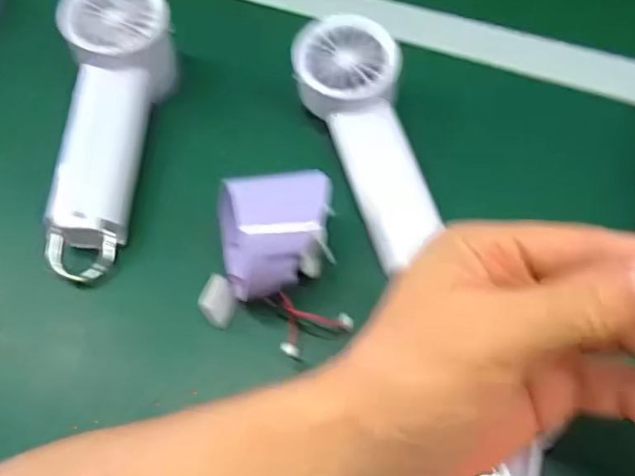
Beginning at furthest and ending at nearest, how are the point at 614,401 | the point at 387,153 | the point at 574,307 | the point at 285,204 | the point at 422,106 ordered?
1. the point at 422,106
2. the point at 387,153
3. the point at 285,204
4. the point at 614,401
5. the point at 574,307

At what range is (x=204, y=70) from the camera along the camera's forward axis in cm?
44.6

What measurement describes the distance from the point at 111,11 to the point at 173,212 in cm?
14.7

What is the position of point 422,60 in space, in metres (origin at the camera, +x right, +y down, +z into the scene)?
(0.072, -0.122, 0.396)

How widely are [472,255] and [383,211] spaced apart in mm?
132

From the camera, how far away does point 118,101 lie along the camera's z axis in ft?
1.226

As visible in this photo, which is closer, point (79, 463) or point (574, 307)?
point (574, 307)

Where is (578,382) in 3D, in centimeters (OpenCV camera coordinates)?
(10.0, 5.5, 22.4)

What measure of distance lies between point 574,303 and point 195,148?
12.83 inches

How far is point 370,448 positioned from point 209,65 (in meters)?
0.333

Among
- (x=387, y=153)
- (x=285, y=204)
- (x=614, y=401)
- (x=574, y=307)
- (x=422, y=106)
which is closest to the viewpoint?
(x=574, y=307)

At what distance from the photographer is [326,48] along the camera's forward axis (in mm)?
364

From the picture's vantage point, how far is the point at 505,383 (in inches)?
7.43

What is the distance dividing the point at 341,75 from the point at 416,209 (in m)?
0.095

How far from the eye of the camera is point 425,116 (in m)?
0.405

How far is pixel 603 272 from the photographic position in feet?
0.584

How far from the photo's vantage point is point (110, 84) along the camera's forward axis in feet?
1.228

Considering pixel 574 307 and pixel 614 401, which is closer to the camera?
pixel 574 307

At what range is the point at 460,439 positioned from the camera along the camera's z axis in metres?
0.208

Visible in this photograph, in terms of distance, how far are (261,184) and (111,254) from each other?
4.35 inches

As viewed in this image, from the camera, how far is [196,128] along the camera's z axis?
0.439 metres

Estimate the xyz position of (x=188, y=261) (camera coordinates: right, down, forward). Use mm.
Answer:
(-98, 18, 461)

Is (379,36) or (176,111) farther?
(176,111)
